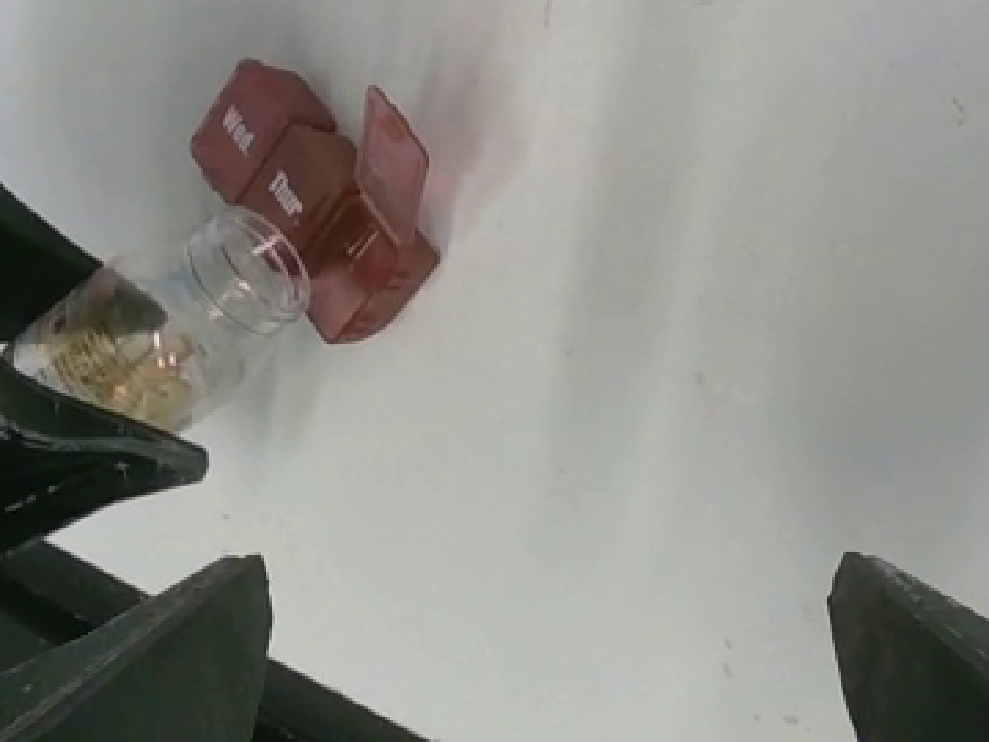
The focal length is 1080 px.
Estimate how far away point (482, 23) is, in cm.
30.1
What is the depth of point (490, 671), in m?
0.327
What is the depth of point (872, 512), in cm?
26.0
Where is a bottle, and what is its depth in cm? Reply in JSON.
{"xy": [155, 339], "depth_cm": 29.0}
